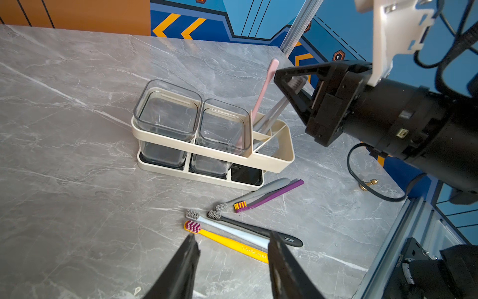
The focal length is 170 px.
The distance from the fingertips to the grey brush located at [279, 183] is 27.9 cm.
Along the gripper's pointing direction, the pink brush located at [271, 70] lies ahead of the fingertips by 18.6 cm.
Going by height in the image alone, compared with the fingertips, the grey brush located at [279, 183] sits higher.
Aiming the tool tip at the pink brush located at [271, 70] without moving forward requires 5.1 cm to the right and 7.2 cm up.
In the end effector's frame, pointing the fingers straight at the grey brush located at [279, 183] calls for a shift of 9.7 cm to the right and 13.8 cm down.
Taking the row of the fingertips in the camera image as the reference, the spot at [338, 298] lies below it.
